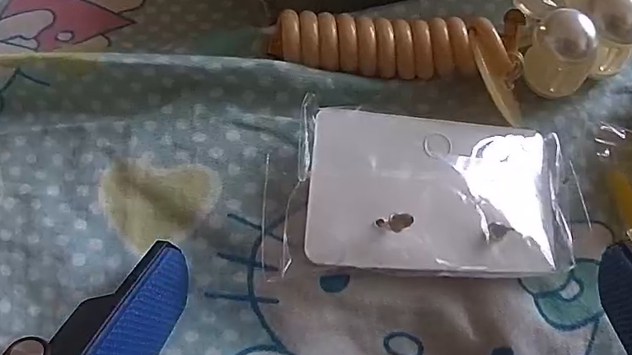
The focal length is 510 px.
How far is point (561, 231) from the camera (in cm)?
13.2
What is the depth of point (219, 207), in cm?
12.1
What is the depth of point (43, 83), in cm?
12.0
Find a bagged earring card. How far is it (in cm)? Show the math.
Location: (401, 192)
Edges: (435, 273), (449, 122)
Apparent size = √((449 − 435)² + (273 − 122)²) = 152 px
True size ≈ 3.8 cm
Depth = focal length × true size / apparent size = 510 × 3.8 / 152 = 12.8 cm
